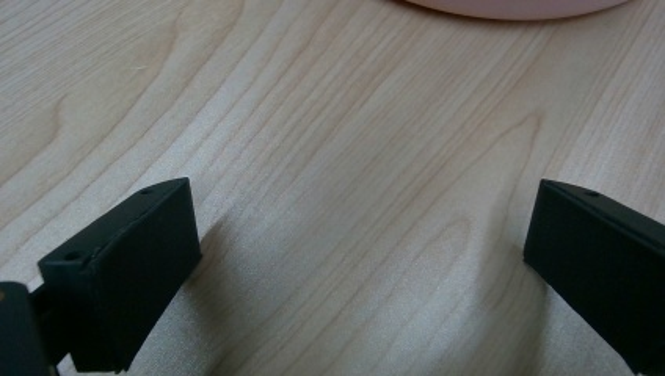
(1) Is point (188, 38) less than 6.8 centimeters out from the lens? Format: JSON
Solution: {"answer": false}
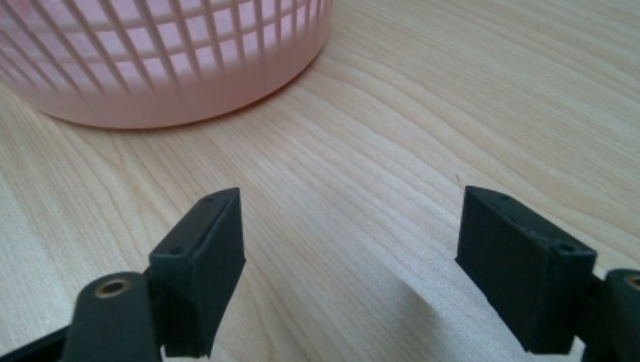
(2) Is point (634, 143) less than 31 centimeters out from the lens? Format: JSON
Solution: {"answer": true}
